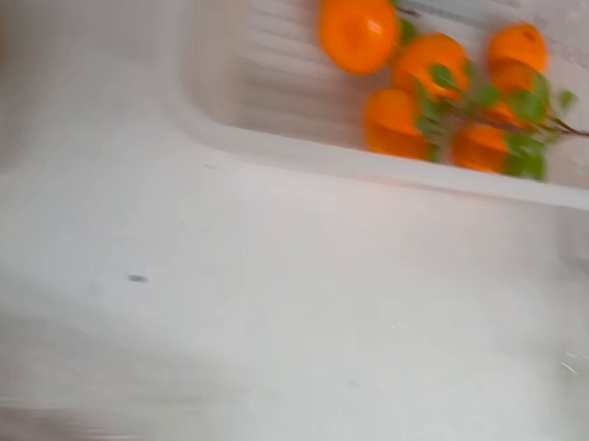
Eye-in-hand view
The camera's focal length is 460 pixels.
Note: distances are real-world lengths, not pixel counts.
distance from the spot at pixel (227, 440) to the spot at pixel (20, 424)	110 millimeters.
distance from camera to the spot at pixel (227, 440)	308 millimeters.
measured depth of the spot at pixel (176, 43)	259 millimeters.
